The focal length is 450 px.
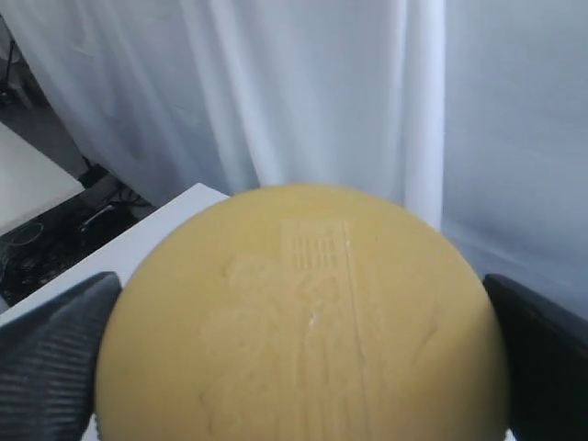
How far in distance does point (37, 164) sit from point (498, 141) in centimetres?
144.1

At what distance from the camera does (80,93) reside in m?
1.788

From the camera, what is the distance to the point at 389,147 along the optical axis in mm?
711

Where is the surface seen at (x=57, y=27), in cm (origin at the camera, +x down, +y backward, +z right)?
(-58.7, -153.5, -79.1)

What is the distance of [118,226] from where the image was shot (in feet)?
7.259

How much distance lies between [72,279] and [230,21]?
2.065 ft

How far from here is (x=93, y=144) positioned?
6.755ft

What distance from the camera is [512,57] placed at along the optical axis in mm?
566

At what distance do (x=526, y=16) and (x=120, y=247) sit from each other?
2.913ft

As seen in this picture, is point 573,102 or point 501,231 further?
point 501,231

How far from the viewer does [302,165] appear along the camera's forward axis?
877 millimetres

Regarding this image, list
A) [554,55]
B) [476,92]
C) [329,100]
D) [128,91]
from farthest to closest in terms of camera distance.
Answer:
1. [128,91]
2. [329,100]
3. [476,92]
4. [554,55]

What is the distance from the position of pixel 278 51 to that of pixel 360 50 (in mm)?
159

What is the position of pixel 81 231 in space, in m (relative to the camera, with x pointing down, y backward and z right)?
(0.142, -2.210, -1.025)

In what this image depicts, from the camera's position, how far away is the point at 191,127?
123.6 centimetres

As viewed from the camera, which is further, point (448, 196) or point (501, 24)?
point (448, 196)

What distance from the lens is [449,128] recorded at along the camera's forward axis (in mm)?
691

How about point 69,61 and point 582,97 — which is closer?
point 582,97

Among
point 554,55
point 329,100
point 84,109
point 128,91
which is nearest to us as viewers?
point 554,55

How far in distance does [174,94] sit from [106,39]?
1.054ft

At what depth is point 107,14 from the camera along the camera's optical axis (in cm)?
120.3

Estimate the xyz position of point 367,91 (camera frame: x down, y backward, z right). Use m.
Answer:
(-0.168, -0.689, 0.113)

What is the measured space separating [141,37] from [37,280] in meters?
1.353
